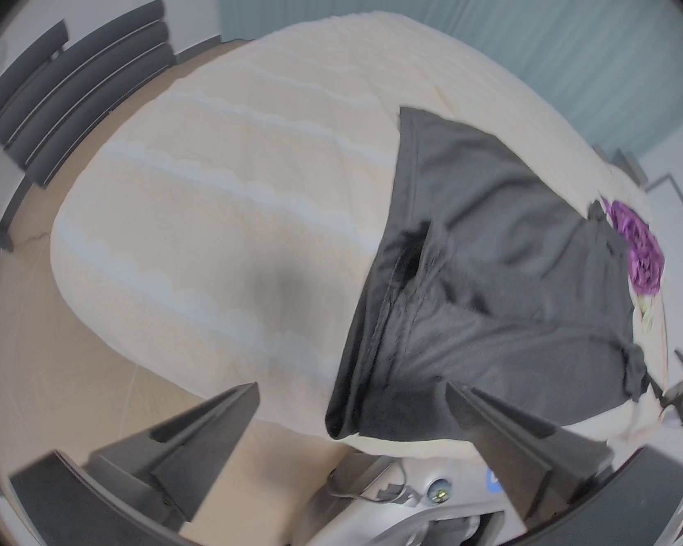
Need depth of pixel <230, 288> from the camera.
104 millimetres
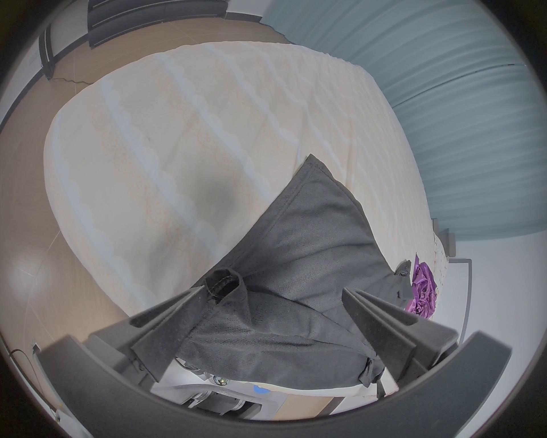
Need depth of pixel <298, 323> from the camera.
138 millimetres
